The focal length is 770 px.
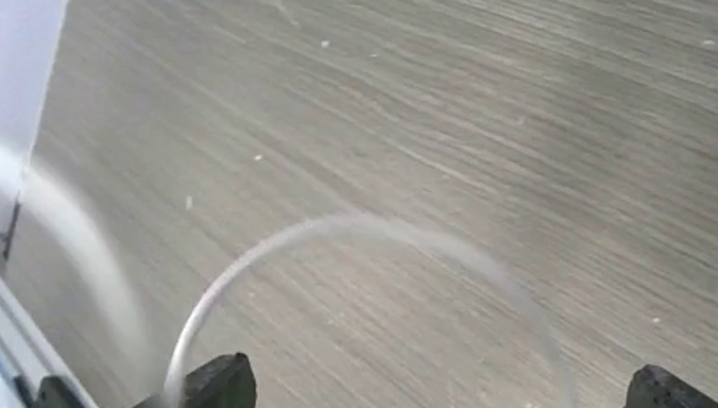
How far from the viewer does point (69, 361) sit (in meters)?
0.573

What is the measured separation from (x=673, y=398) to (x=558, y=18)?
21.3 cm

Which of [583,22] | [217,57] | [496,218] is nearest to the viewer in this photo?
[583,22]

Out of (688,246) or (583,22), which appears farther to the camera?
(583,22)

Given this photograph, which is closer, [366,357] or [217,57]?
[366,357]

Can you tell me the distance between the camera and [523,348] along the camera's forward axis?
29.5 centimetres

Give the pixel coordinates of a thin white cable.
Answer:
[366,225]

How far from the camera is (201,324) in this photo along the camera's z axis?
0.456 m

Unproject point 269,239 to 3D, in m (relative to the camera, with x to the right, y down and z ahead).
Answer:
(-0.047, 0.020, 0.417)

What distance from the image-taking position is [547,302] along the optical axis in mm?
289

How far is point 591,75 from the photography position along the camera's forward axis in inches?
11.24

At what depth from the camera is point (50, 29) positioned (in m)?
0.696

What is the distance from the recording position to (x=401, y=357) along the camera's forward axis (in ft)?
1.122

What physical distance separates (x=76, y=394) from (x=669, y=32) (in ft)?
1.541

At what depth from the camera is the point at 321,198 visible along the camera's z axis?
1.278 ft

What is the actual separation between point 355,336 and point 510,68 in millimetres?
143

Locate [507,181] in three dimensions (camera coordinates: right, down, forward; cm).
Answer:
(6.1, -0.9, 30.9)

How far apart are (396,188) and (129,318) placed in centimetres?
24.7
